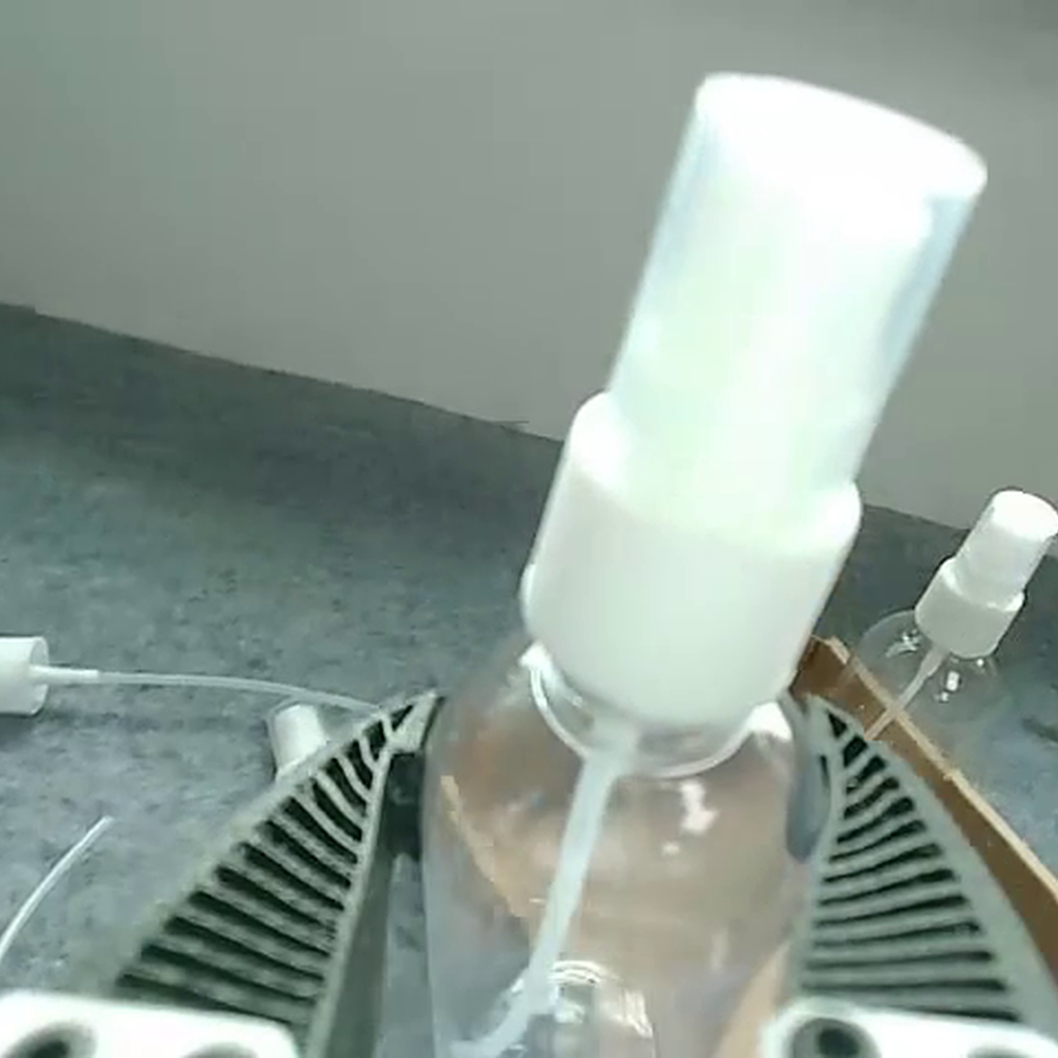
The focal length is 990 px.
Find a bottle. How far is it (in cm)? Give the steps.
Pixel: (922, 660)
Edge pixels: (909, 713), (1027, 494)
Size in the image = √((1027 − 909)² + (713 − 494)²) = 249 px
Physical size ≈ 7.0 cm
Depth = focal length × physical size / size in the image = 990 × 7.0 / 249 = 27.8 cm
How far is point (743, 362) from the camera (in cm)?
6.9
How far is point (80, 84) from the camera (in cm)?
43.3
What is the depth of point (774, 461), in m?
0.073
